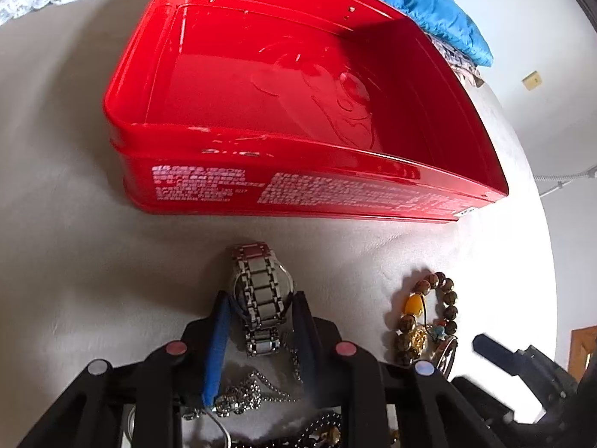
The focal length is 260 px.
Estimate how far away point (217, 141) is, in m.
0.07
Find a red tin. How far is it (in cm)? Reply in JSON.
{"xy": [303, 194], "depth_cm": 11.5}
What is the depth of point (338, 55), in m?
0.21
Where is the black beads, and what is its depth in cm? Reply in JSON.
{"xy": [295, 447], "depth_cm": 10.8}
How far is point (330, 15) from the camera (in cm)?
20.3
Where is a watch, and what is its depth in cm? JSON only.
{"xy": [262, 297], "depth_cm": 11.4}
